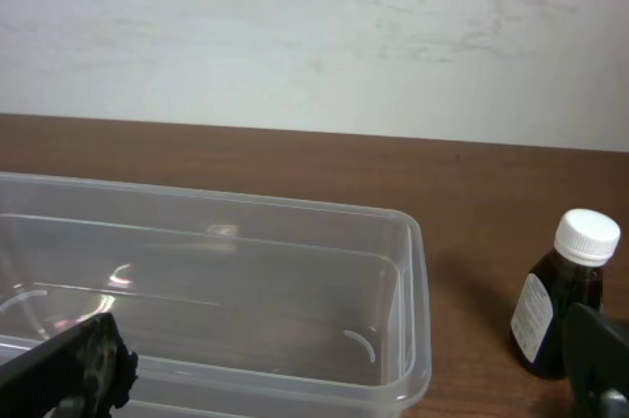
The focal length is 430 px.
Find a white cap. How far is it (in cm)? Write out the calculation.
Location: (587, 235)
Edges: (578, 264), (596, 211)
Size in the image = √((596 − 578)² + (264 − 211)²) = 56 px
Actual size ≈ 3.2 cm
Depth = focal length × actual size / size in the image = 430 × 3.2 / 56 = 24.6 cm
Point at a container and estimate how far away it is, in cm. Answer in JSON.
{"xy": [263, 291], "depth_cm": 31.1}
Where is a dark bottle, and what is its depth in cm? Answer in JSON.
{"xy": [563, 281], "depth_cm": 24.9}
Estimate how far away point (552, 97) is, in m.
0.585
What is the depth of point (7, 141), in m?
0.579
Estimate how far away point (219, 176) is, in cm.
50.9
